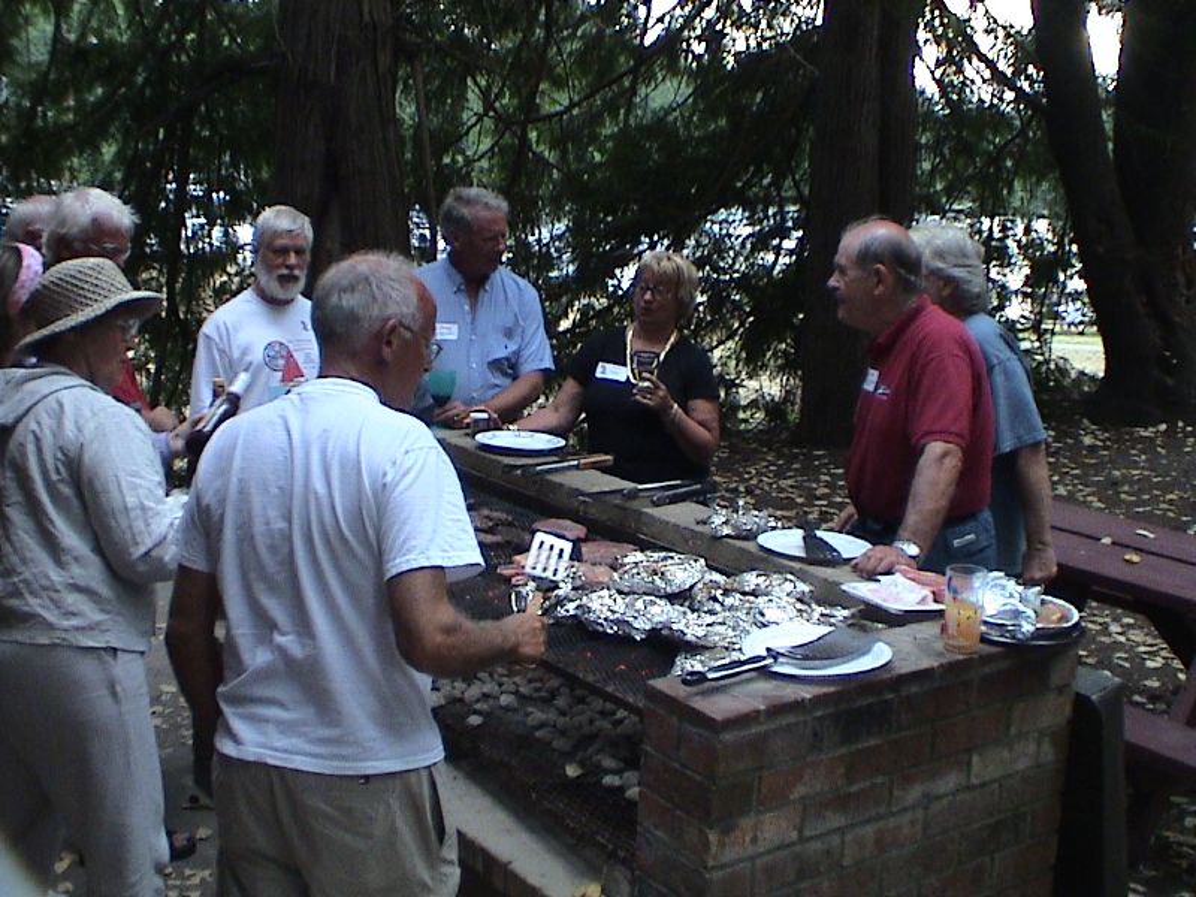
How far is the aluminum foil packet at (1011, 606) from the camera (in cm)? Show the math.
Endpoints: (1001, 572), (1001, 636)
Physical size ≈ 13.1 cm
Size in the image = 636 − 572 = 64 px
Focal length ≈ 1270 px
Distance = focal length × physical size / size in the image = 1270 × 13.1 / 64 = 260.0 cm
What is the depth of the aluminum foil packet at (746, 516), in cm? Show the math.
Endpoints: (704, 520), (778, 525)
Physical size ≈ 19.6 cm
Size in the image = √((778 − 704)² + (525 − 520)²) = 74 px
Distance = focal length × physical size / size in the image = 1270 × 19.6 / 74 = 336.4 cm
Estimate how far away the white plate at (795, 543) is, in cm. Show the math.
Endpoints: (756, 539), (869, 548)
Physical size ≈ 28.2 cm
Size in the image = √((869 − 756)² + (548 − 539)²) = 113 px
Distance = focal length × physical size / size in the image = 1270 × 28.2 / 113 = 316.9 cm
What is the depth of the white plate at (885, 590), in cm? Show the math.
Endpoints: (840, 586), (944, 608)
Physical size ≈ 23.0 cm
Size in the image = √((944 − 840)² + (608 − 586)²) = 106 px
Distance = focal length × physical size / size in the image = 1270 × 23.0 / 106 = 275.6 cm
